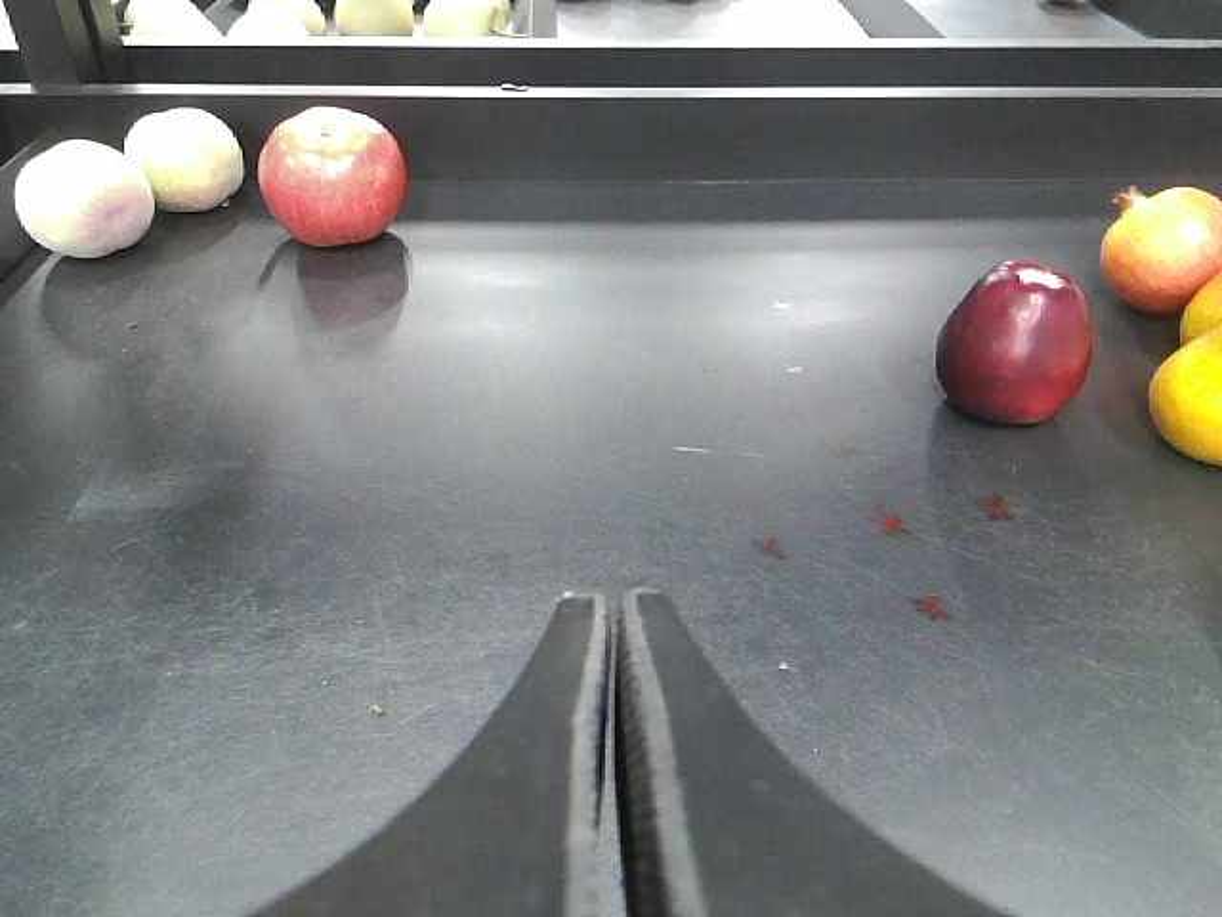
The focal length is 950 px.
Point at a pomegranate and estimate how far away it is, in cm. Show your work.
Position in the image: (1159, 253)
Opposite edges: (1160, 191), (1160, 314)
Size in pixels = 314 - 191 = 123 px
Physical size: about 7.7 cm
Depth = focal length * physical size / size in pixels = 950 * 7.7 / 123 = 59.5 cm
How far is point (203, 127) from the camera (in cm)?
72.3
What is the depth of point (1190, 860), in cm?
33.6
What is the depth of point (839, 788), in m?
0.355
